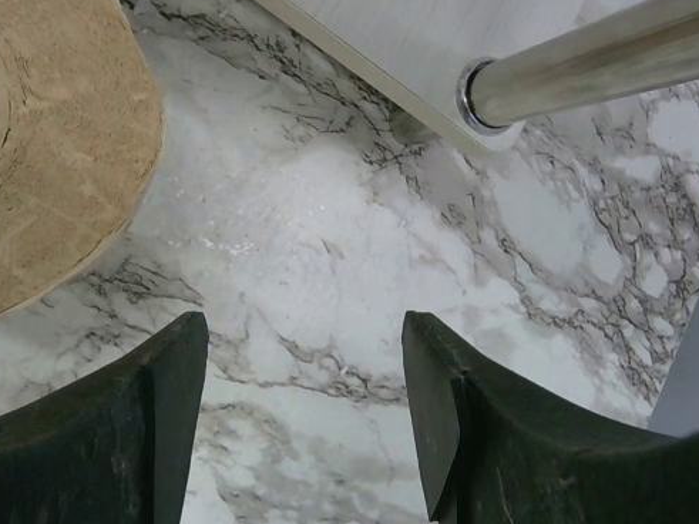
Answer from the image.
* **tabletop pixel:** column 299, row 237
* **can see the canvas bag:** no
